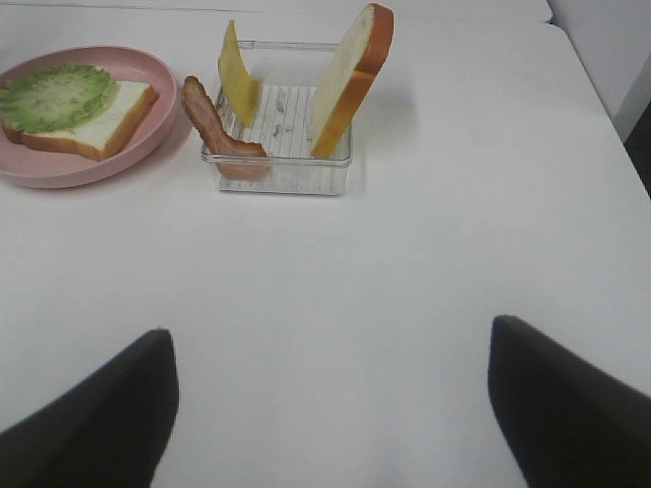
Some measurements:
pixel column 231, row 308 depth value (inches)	15.7
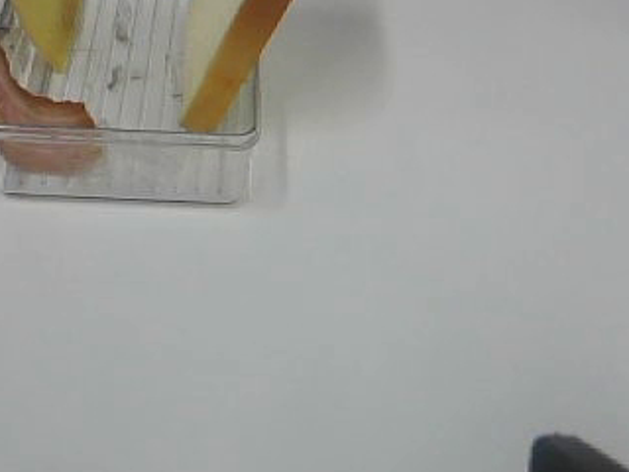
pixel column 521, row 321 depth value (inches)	17.5
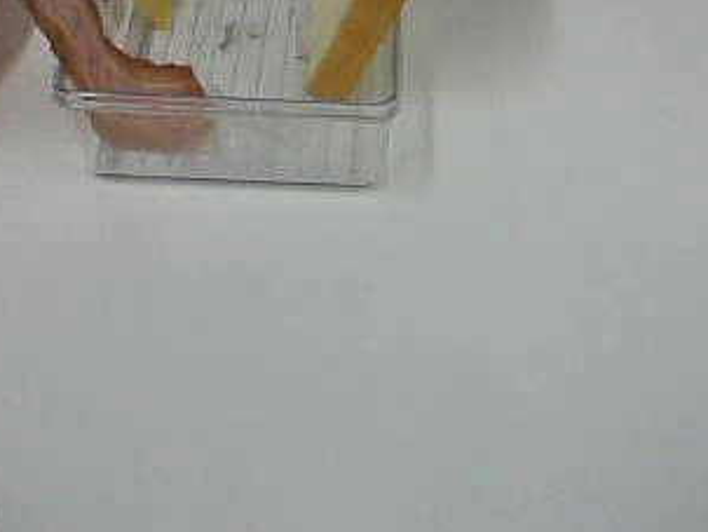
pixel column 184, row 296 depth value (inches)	17.3
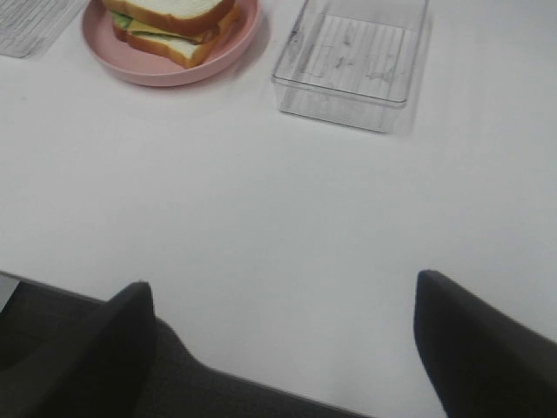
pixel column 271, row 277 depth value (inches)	14.3
